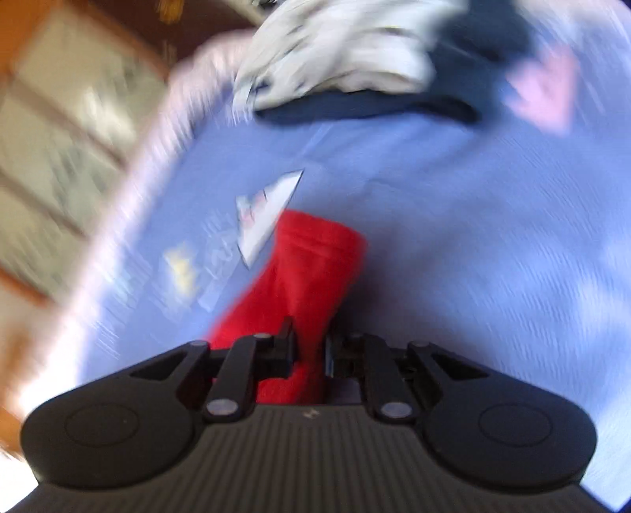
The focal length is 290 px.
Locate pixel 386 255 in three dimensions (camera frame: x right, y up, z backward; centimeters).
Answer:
(3.6, -0.1, -14.1)

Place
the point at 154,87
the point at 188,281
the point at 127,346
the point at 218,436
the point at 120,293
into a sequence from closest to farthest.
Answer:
1. the point at 218,436
2. the point at 188,281
3. the point at 127,346
4. the point at 120,293
5. the point at 154,87

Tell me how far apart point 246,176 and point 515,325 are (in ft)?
0.95

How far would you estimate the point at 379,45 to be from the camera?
13.0cm

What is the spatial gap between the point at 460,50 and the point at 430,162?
0.07 m

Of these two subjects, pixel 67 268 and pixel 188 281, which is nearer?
pixel 188 281

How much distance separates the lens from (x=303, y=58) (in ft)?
0.59

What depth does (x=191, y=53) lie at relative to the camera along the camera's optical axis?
168.9 centimetres

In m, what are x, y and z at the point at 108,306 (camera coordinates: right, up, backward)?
(-0.485, -0.125, -0.572)

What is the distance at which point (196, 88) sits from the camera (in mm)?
671

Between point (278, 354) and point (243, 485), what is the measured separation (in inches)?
2.10

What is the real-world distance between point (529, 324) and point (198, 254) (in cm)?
30.7

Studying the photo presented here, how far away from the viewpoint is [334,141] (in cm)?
21.5

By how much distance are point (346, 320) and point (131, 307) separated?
44.4cm

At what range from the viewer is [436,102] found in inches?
5.68

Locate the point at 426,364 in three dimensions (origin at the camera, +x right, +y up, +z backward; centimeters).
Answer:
(3.1, -3.0, -7.3)

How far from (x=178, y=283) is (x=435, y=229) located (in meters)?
0.29

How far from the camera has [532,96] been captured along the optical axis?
0.11 m

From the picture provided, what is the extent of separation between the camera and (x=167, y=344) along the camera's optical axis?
275 mm

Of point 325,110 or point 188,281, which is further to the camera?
point 188,281

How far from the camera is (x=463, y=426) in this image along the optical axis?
0.05 m

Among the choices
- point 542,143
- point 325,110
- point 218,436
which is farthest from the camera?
point 325,110

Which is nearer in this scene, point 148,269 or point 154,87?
point 148,269
